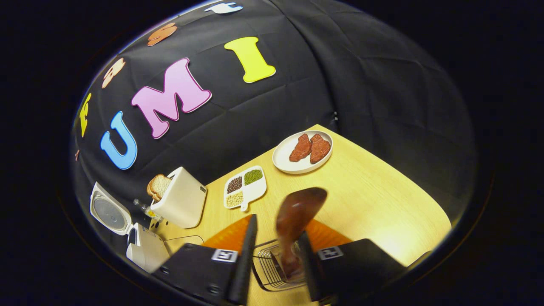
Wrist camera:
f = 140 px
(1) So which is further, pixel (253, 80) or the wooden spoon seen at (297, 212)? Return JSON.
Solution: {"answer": "pixel (253, 80)"}
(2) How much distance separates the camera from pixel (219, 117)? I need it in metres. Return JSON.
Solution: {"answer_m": 0.540}
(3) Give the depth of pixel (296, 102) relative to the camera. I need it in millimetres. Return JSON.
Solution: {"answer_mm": 628}
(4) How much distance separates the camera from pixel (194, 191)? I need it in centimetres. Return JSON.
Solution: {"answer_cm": 42.2}
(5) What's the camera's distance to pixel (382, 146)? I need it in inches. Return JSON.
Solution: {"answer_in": 23.5}
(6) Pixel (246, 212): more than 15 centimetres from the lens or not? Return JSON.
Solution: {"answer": true}
